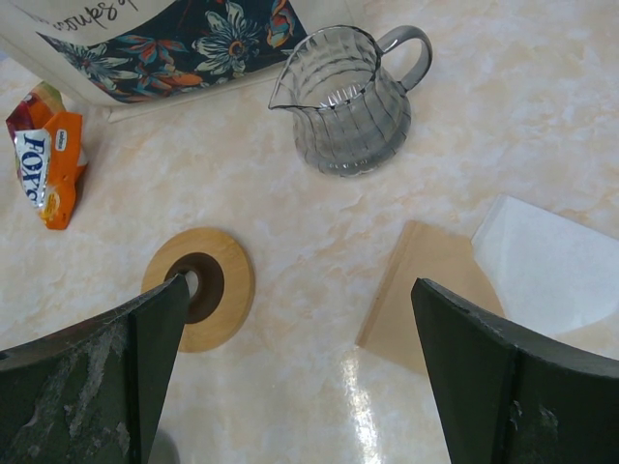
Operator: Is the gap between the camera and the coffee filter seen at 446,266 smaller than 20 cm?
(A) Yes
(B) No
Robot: B
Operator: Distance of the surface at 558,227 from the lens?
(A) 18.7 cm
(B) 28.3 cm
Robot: B
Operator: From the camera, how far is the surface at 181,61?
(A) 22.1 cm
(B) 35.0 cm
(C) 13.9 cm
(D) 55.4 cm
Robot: B
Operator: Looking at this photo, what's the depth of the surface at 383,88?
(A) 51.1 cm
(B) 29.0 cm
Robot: B
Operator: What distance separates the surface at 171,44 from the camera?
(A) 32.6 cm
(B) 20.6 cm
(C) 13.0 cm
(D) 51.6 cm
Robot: A
